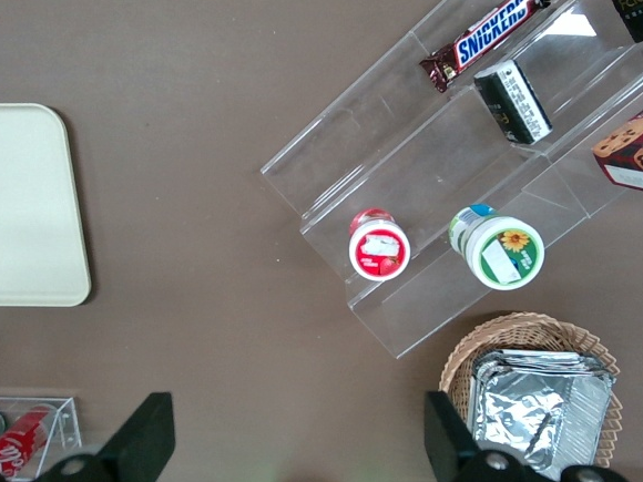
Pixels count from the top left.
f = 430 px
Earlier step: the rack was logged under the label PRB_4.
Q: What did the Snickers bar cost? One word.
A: Unknown
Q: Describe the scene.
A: A clear tiered rack on a brown-grey surface holds a Snickers bar, small boxes and two round-lidded containers. A woven basket with a foil-wrapped item sits below it, and a pale rectangular tray lies to the left. Dark gripper fingers show at the bottom edge, near a clear bin with a red item inside.
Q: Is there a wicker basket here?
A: Yes, there is a wicker basket at the lower right.
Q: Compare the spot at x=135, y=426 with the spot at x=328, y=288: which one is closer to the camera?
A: the spot at x=135, y=426
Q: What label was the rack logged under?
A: PRB_4
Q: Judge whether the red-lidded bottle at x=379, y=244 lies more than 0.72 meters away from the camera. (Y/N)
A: N
